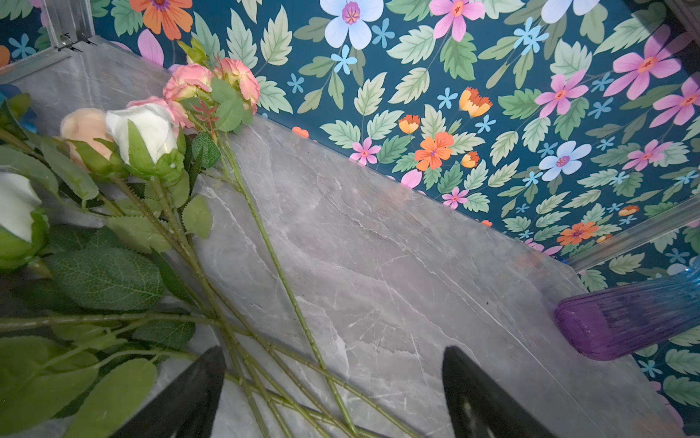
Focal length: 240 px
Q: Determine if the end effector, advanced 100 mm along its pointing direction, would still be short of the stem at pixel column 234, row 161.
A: yes
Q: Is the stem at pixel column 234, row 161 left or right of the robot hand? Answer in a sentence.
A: In this image, the stem at pixel column 234, row 161 sits on the gripper's left.
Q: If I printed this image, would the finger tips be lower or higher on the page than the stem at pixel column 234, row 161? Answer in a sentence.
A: In the image, the finger tips appear lower than the stem at pixel column 234, row 161.
